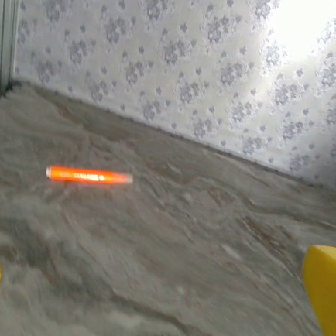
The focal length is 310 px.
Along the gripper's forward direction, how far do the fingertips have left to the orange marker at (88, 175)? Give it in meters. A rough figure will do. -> Something like 0.33 meters.
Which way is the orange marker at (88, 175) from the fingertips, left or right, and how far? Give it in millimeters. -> 90 millimeters to the left, more or less.
